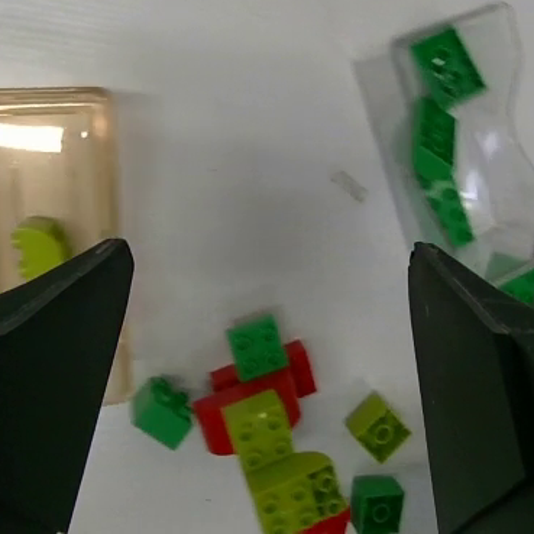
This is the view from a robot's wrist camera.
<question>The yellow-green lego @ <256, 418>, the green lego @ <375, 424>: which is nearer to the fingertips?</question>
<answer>the yellow-green lego</answer>
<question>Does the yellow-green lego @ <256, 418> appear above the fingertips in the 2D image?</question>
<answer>no</answer>
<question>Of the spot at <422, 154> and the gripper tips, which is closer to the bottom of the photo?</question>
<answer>the gripper tips</answer>
